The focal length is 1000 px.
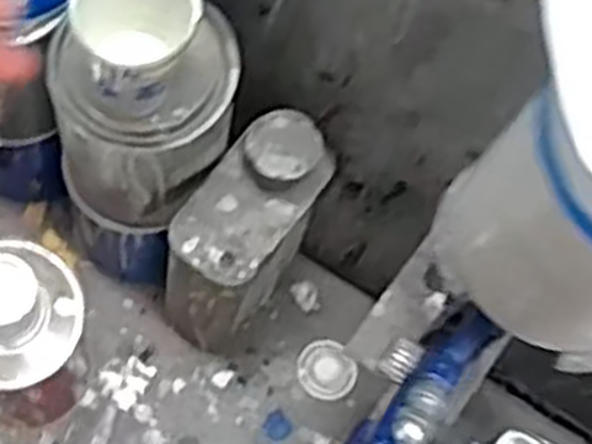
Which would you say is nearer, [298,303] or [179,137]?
[179,137]

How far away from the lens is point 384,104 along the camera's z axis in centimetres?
58.8

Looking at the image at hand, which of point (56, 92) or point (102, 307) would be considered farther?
point (102, 307)

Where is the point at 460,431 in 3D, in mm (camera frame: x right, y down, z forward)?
(123, 161, 791)

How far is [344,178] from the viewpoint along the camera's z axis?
69.2cm

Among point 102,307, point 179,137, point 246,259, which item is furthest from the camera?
point 102,307

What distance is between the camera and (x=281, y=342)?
777 mm

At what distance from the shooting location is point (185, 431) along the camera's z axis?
0.742 metres

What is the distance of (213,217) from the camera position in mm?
620

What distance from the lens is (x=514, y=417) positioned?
79.1 cm

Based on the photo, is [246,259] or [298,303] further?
[298,303]

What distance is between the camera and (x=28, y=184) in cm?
75.3

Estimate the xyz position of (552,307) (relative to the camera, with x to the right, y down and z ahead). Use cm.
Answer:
(9.2, 3.2, 38.3)

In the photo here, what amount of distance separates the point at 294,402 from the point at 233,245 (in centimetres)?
19.2

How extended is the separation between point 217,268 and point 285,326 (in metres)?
0.185

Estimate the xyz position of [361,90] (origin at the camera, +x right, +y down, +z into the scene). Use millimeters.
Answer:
(36, -76, 592)

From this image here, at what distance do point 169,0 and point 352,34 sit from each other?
0.104 metres

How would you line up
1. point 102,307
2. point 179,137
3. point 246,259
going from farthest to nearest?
point 102,307
point 246,259
point 179,137

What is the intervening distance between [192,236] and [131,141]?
0.307 ft

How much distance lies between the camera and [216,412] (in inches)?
29.57

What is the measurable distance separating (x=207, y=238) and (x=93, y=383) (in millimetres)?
196

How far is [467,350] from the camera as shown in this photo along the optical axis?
0.445 metres

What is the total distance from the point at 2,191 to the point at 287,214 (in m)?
0.261
